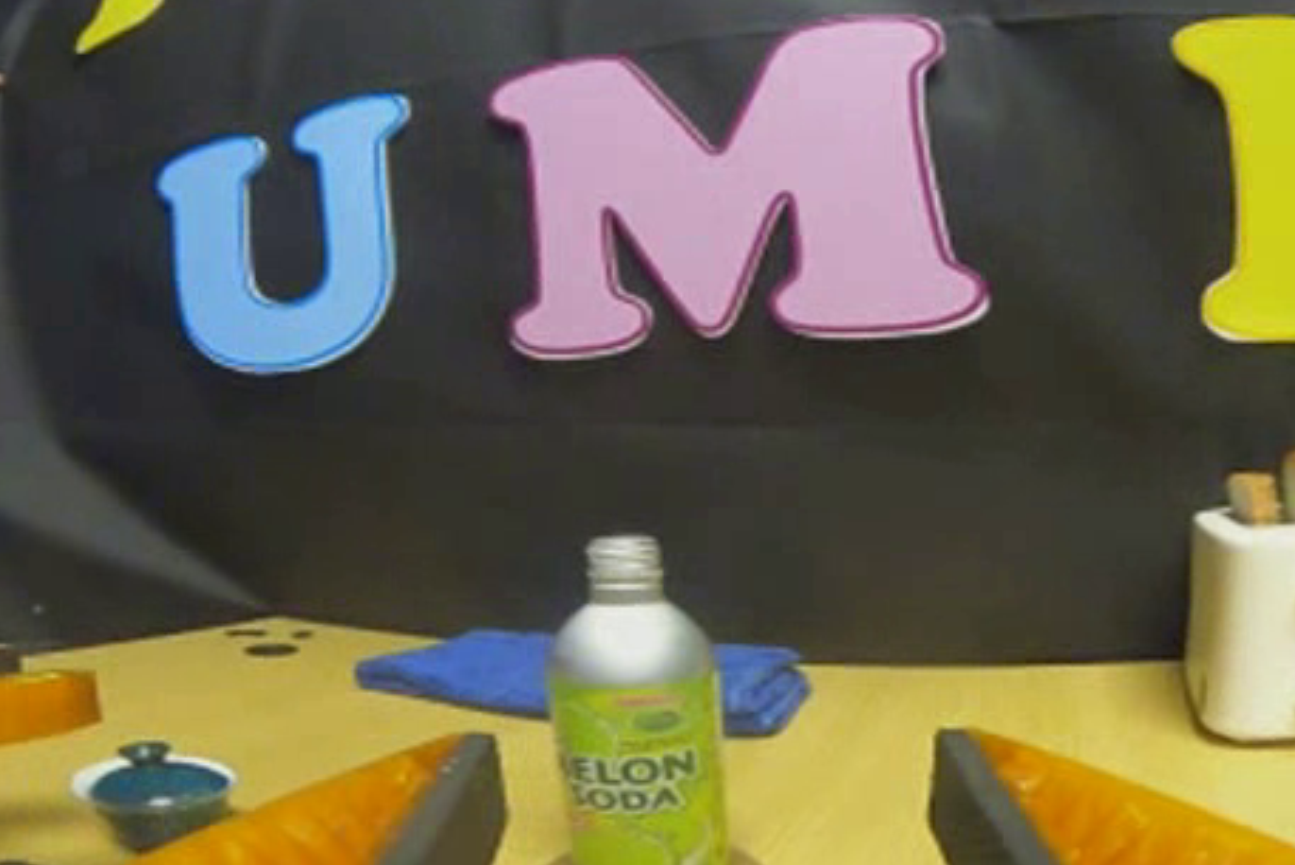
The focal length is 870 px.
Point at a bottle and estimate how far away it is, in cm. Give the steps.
Position in the image: (627, 659)
Edges: (555, 730), (721, 709)
Apparent size = √((721 - 555)² + (730 - 709)²) = 167 px
True size ≈ 6.4 cm
Distance = focal length · true size / apparent size = 870 · 6.4 / 167 = 33.3 cm
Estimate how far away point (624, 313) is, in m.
0.670
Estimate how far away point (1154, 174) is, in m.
0.533
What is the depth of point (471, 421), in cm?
72.7
